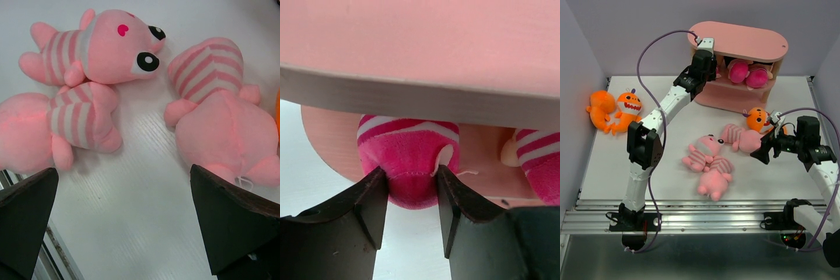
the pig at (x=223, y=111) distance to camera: 10in
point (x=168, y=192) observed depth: 12in
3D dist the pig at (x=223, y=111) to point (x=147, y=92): 5in
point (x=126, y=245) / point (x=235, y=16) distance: 15in
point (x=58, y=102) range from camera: 11in
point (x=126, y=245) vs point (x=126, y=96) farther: point (x=126, y=96)
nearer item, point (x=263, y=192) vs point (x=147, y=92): point (x=263, y=192)
